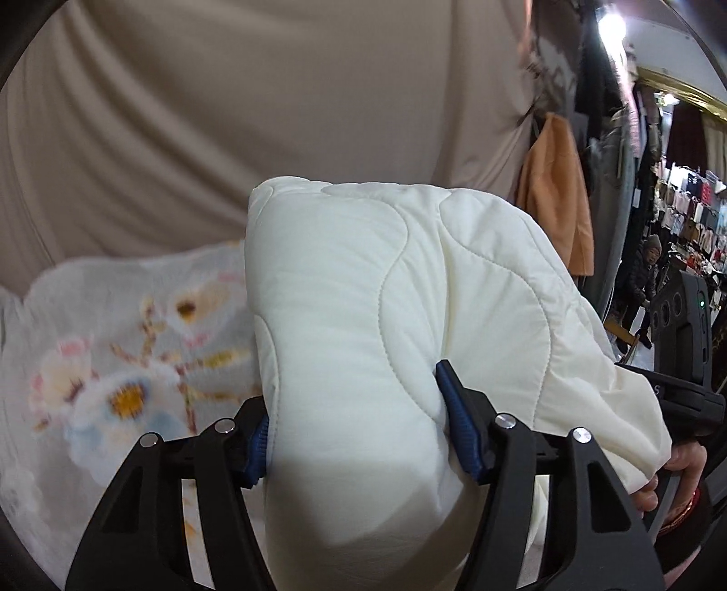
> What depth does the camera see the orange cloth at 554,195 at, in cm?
60.1 cm
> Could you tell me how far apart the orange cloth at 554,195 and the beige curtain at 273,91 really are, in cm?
72.3 cm
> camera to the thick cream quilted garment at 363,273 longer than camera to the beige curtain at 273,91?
no
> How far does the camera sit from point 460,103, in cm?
52.6 cm
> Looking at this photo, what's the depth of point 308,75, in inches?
15.0 in
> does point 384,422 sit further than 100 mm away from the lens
no
